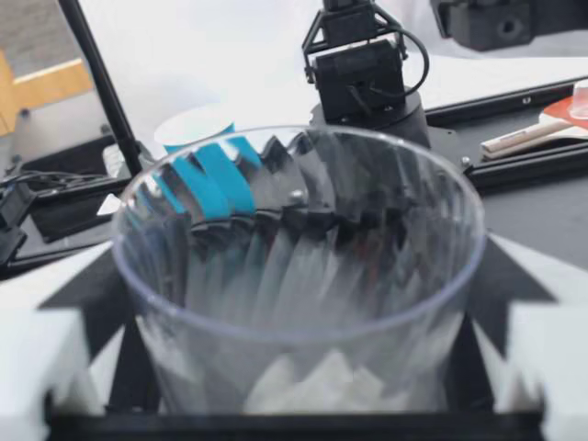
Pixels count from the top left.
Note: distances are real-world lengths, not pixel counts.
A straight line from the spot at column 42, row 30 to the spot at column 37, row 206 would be 197.5 inches long.
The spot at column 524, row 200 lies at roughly 22.6 inches from the camera.
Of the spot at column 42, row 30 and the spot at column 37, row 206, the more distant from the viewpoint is the spot at column 42, row 30.
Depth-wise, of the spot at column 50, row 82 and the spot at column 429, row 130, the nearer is the spot at column 429, row 130.
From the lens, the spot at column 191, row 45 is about 31.9 inches away.
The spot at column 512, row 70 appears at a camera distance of 32.7 inches.
